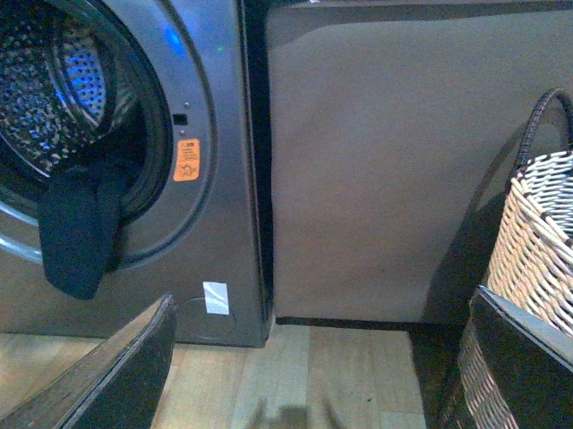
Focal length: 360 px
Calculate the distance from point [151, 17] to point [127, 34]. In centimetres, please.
3.5 cm
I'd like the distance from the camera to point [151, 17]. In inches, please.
12.9 in
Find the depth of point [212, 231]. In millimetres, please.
463 mm
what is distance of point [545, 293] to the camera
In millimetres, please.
288 mm
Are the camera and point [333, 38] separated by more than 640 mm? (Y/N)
N
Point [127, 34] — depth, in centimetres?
34.3 cm
